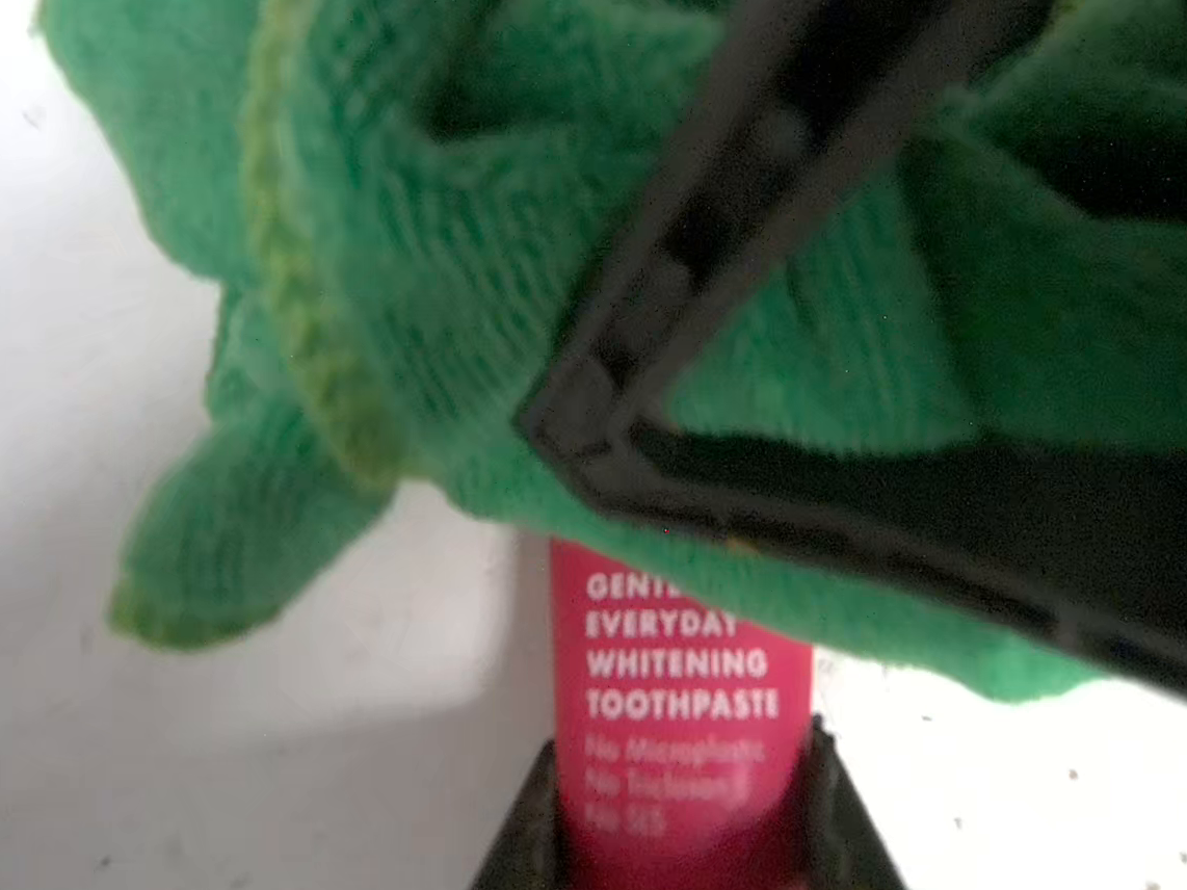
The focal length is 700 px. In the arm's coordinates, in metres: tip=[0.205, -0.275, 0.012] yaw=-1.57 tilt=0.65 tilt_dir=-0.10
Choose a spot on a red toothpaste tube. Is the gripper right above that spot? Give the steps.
Red toothpaste tube: pixel (680, 674)
Spot straight below the gripper: (674, 764)
Gap right in the picture ≈ -0.001 m
Gap up in the picture ≈ 0.014 m
Picture right, in the arm's axes = (cos(yaw), sin(yaw)) = (cos(-1.57), sin(-1.57)) = (0.001, -1.000)
Picture up, in the arm's axes = (-sin(yaw), cos(yaw)) = (1.000, 0.001)
Move = gap right × picture right + gap up × picture up = -0.001 × (0.001, -1.000) + 0.014 × (1.000, 0.001) = (0.014, 0.001) m
New position = tip + move = (0.205, -0.275) + (0.014, 0.001) = (0.219, -0.274) m
Length of the move = √(0.014² + 0.001²) = 0.014 m
Lined up (within 0.02 m)? 0.014 < 0.02, so yes
